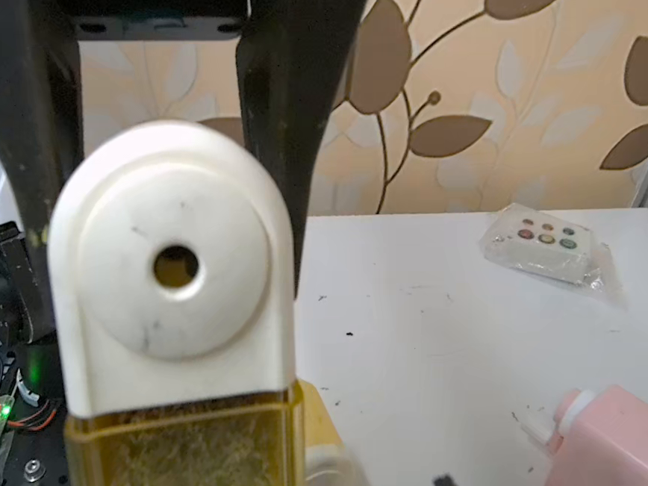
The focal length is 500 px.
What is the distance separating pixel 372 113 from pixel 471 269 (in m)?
0.224

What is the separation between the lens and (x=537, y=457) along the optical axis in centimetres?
41.0

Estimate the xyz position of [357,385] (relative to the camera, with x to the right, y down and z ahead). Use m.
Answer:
(0.026, 0.113, 0.443)

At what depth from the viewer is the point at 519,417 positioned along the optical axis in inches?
17.25

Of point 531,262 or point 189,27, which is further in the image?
point 531,262

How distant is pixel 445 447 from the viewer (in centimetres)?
40.4

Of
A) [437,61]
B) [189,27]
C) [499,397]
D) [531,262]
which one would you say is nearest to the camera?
[189,27]

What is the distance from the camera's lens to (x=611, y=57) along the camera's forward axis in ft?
2.347

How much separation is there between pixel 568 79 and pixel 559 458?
51.1 cm

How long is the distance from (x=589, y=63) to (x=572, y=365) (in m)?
0.403

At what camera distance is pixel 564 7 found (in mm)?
668

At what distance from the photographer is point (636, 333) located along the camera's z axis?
1.789ft

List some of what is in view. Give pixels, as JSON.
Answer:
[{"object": "sharpener", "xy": [171, 265]}]

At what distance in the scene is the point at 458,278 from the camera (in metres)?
0.590

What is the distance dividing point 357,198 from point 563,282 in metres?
0.269

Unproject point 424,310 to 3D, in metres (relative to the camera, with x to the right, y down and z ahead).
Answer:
(0.097, 0.063, 0.537)

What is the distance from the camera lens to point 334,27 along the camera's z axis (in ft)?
0.370

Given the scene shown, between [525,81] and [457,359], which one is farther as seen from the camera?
[525,81]
